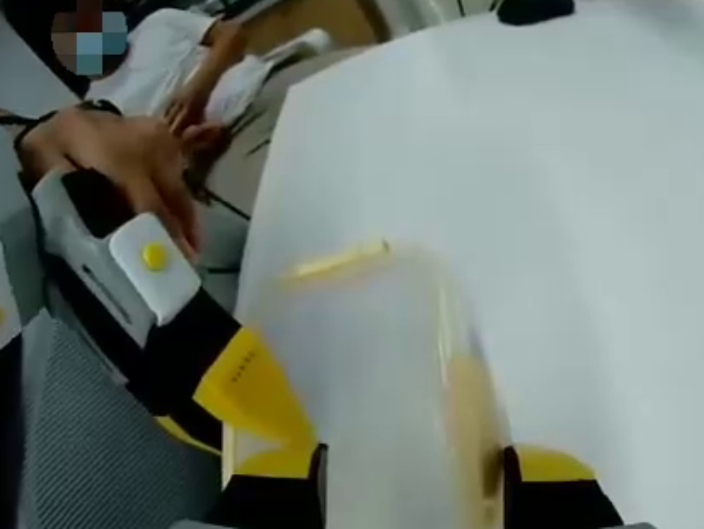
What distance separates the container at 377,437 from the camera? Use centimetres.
Approximately 18.8 centimetres.
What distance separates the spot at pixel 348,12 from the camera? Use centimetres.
It's roughly 149.9 centimetres from the lens.
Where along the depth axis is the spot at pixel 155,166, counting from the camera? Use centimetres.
I'd estimate 13.2 centimetres.
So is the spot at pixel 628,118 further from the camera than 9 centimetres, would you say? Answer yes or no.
Yes.
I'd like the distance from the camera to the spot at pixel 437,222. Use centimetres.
The depth is 23.8 centimetres.
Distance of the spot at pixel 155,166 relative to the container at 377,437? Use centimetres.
My estimate is 17.8 centimetres.
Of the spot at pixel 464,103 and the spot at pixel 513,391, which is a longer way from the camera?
The spot at pixel 464,103 lies farther out.
